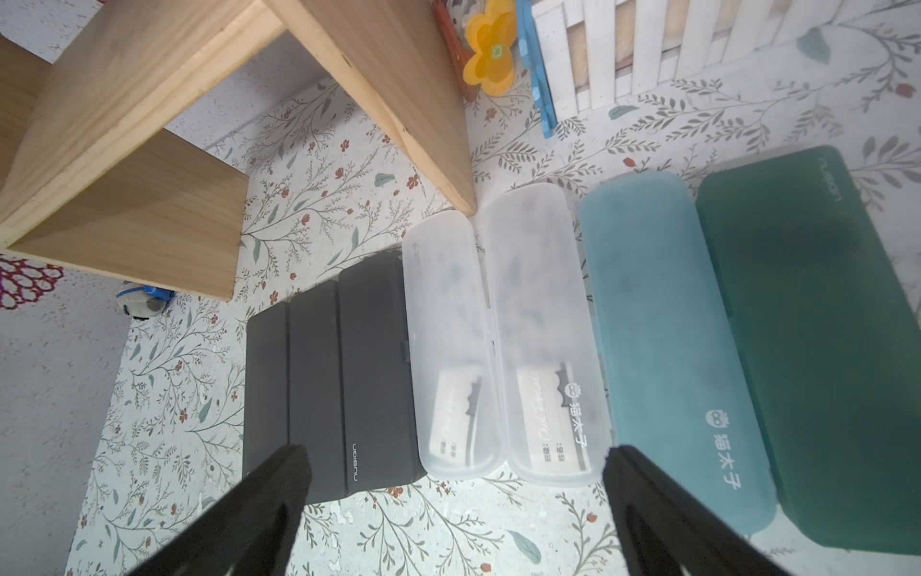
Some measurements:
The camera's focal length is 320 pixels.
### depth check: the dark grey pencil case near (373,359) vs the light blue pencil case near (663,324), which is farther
The dark grey pencil case.

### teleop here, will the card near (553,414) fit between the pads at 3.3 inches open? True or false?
True.

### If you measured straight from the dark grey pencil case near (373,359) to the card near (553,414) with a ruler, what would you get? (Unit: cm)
17.0 centimetres.

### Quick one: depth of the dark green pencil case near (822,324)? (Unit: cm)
17.8 centimetres.

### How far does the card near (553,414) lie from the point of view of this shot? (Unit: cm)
24.4 centimetres.

